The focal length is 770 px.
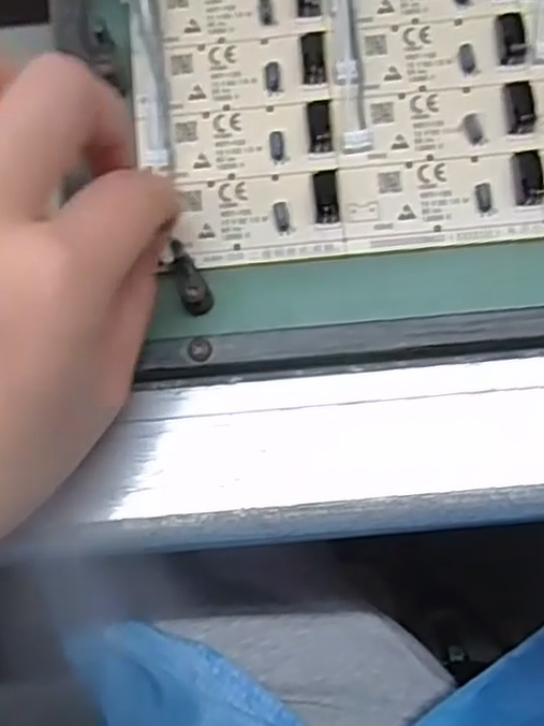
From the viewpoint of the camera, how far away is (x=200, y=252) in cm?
25.7

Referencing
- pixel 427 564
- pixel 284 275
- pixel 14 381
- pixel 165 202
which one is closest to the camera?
pixel 14 381

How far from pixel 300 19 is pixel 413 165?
6.2 cm

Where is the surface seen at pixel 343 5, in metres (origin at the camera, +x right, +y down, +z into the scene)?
(0.024, -0.115, 0.264)

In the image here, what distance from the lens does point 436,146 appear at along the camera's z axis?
0.259 metres

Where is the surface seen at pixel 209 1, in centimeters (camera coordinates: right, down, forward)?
(-2.1, -12.1, 27.6)

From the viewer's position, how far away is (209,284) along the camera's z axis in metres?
0.254

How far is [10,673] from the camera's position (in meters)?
0.956

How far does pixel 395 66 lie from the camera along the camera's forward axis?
0.871 feet

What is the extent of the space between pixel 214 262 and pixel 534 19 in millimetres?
132

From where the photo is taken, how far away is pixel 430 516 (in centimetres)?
22.5

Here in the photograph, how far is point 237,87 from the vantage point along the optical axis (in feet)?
0.880

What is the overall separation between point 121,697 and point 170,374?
27.0 cm

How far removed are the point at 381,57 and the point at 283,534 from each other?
0.524ft

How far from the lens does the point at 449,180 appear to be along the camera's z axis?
25.6 cm

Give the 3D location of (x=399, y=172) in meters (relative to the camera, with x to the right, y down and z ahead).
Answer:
(0.042, -0.061, 0.258)

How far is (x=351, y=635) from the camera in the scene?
456 mm

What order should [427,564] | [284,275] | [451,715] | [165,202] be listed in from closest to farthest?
[165,202], [284,275], [451,715], [427,564]

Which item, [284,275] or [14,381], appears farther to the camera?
[284,275]

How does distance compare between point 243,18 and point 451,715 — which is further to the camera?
point 451,715

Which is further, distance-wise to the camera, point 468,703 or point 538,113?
point 468,703

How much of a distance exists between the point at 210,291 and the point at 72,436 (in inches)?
2.84

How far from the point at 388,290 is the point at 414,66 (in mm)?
77
